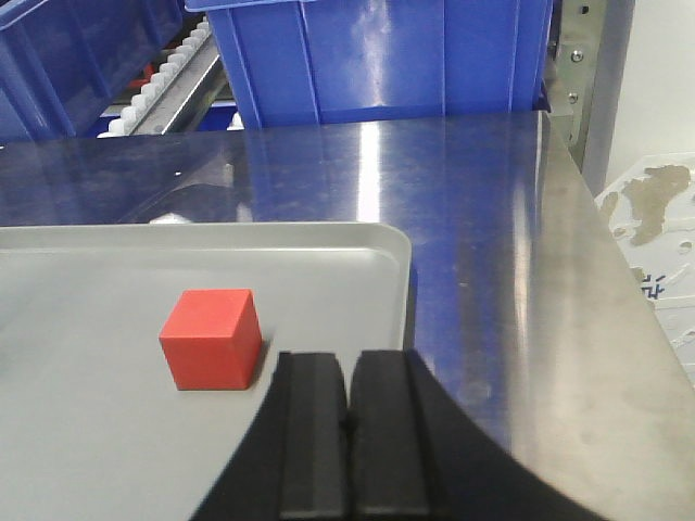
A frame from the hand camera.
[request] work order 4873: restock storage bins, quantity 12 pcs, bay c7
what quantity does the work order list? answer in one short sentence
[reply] the work order lists a quantity of 12 pcs.
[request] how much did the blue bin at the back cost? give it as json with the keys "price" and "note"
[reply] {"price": null, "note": "can't tell the price from a photo"}
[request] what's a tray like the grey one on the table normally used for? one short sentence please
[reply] it's normally used for holding or carrying things.
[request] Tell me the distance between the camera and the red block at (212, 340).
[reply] 246 mm
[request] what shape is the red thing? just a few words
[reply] a cube-like block
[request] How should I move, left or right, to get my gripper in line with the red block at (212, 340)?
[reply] Left
